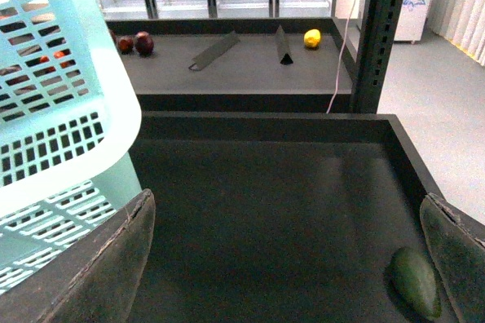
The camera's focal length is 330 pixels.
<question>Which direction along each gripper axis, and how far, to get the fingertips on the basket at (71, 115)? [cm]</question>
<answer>Left by 24.1 cm; down by 11.2 cm; forward by 27.5 cm.</answer>
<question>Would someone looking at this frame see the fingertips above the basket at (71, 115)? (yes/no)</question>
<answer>No.</answer>
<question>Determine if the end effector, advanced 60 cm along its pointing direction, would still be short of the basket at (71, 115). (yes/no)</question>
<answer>No.</answer>
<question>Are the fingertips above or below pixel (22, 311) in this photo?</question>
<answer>Above.</answer>
